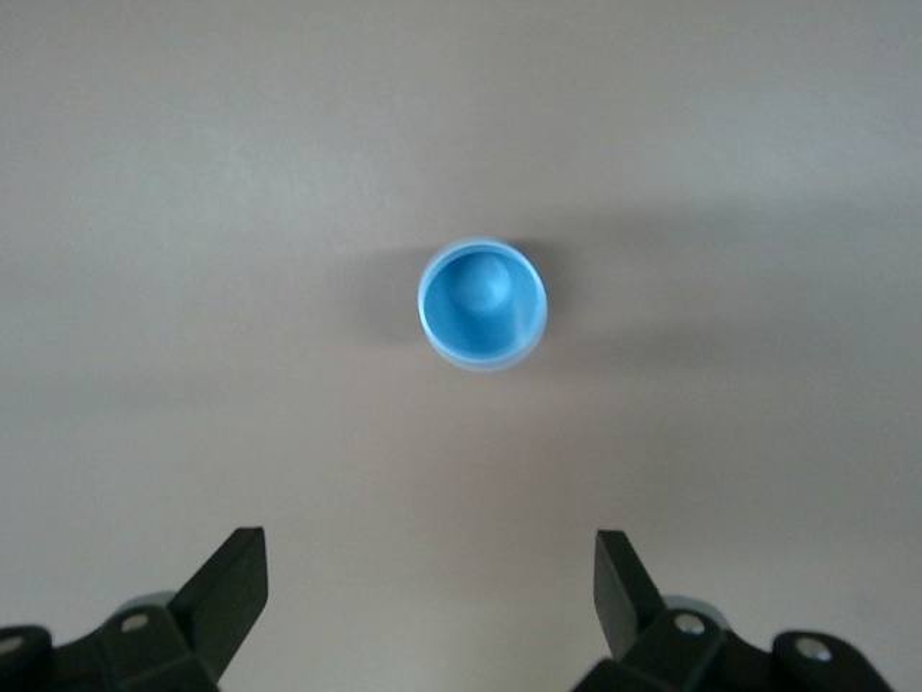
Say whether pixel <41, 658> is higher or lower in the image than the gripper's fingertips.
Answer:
lower
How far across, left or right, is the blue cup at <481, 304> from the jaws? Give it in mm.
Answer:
right 23 mm
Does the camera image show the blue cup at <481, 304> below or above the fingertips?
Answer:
above
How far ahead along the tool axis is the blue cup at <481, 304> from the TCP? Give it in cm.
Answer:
28.2 cm
